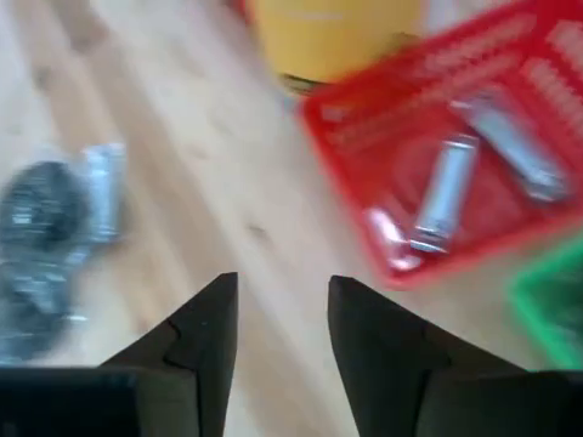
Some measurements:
Vertical direction of the red basket at pixel (545, 47) from the green basket at pixel (530, 290) in the frame: up
In the image, the sideways direction away from the green basket at pixel (530, 290) for the gripper is left.
On the horizontal axis of the image, the gripper is positioned relative to the red basket at pixel (545, 47) on the left.
